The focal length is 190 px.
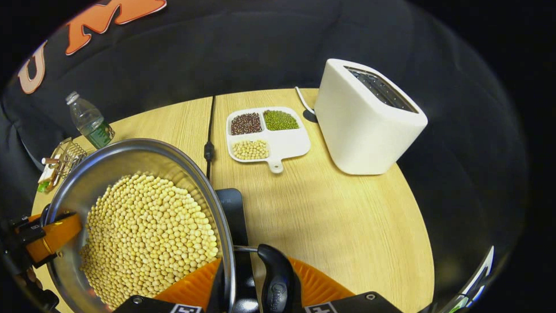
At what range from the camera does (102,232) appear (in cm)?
12.7

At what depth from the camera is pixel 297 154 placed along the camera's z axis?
11.21 inches

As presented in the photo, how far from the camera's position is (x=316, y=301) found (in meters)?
0.066

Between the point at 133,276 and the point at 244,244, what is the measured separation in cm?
14.3

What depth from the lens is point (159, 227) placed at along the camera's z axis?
5.90 inches

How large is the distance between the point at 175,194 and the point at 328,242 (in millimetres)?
199

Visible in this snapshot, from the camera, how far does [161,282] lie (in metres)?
0.112

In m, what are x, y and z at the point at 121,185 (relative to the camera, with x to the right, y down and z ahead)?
(-0.199, 0.034, 0.169)

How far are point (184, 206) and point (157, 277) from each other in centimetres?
9.7

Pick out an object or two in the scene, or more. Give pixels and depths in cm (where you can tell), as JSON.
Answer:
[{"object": "white toaster", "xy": [367, 119]}, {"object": "cooktop", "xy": [238, 222], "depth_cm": 20.7}, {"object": "pot", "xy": [135, 153], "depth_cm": 15.3}, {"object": "soybeans", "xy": [147, 239], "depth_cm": 13.8}]

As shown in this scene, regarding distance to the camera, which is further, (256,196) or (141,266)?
(256,196)

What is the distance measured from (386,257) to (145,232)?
313mm

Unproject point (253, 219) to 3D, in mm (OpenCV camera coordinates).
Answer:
(-31, 91, 221)

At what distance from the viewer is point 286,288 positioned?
82 mm

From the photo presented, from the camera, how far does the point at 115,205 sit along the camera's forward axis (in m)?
0.152

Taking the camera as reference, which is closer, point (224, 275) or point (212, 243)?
point (224, 275)

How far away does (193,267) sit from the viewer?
0.127 meters

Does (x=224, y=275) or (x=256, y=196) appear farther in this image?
(x=256, y=196)
